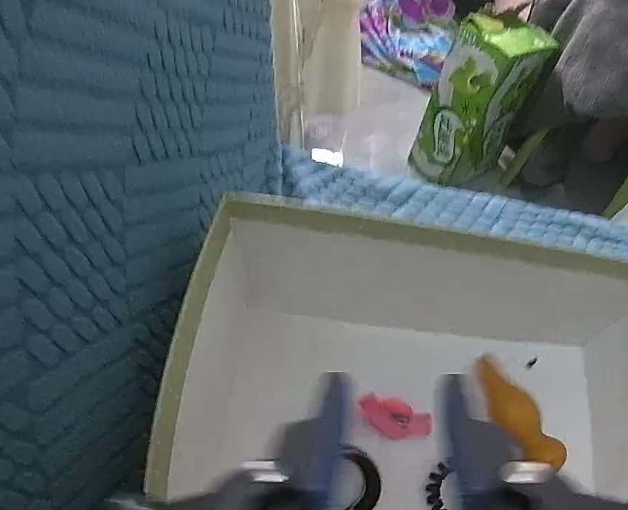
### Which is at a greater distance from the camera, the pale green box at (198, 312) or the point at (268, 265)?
point at (268, 265)

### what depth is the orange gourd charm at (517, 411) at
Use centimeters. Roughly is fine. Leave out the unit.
23

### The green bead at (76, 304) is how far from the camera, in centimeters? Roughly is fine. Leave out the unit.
No green bead visible.

